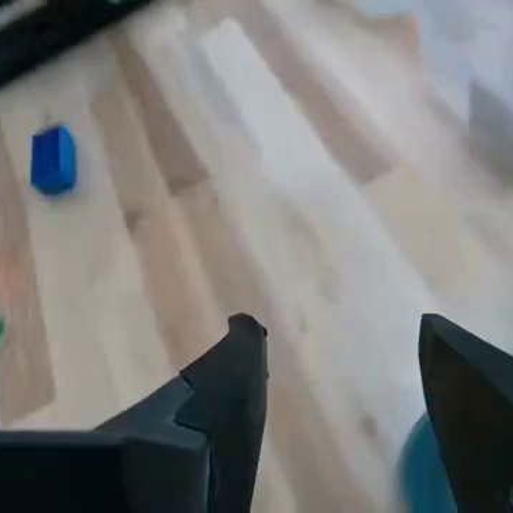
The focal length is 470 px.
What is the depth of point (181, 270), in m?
0.351
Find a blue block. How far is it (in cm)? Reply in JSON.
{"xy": [53, 168], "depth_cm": 41.2}
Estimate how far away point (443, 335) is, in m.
0.092
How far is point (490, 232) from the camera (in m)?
0.298
